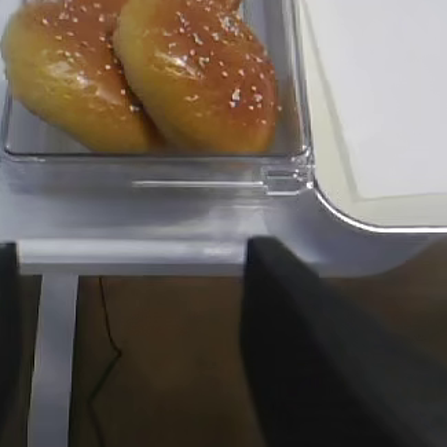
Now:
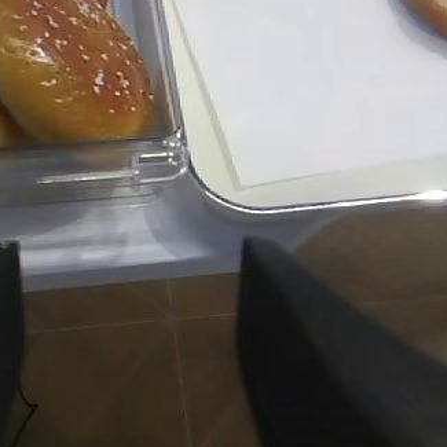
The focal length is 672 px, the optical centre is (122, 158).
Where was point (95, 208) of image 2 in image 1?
[219, 206]
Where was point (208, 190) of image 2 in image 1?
[327, 202]
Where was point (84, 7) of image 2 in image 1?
[225, 21]
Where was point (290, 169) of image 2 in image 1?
[409, 185]
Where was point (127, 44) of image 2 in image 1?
[261, 56]
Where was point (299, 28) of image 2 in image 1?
[431, 39]
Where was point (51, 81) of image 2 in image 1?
[193, 97]
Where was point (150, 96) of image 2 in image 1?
[279, 107]
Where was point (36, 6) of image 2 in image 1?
[183, 23]
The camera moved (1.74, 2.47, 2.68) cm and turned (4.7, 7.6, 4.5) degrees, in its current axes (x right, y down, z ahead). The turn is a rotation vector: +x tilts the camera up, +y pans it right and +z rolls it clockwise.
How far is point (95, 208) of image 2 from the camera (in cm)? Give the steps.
Match in image 1: (219, 206)
Lens distortion: small
Without the rotation = (219, 206) rotated by (-4.7, -7.6, -4.5) degrees = (135, 257)
Disparity in y = 257 - 208 = 49 px
Pixels from centre = 257 - 158 = 99 px
Depth = (focal length * move down - pixels from centre * move ahead) / disparity = (672 * 2.47 - 99 * 2.68) / 49 = (1659.84 - 265.32) / 49 = 1394.52 / 49 = 28.5 cm
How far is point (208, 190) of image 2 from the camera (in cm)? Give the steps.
Match in image 1: (327, 202)
Lens distortion: small
Without the rotation = (327, 202) rotated by (-4.7, -7.6, -4.5) degrees = (239, 243)
Disparity in y = 243 - 190 = 53 px
Pixels from centre = 243 - 158 = 85 px
Depth = (focal length * move down - pixels from centre * move ahead) / disparity = (672 * 2.47 - 85 * 2.68) / 53 = (1659.84 - 227.8) / 53 = 1432.04 / 53 = 27.0 cm
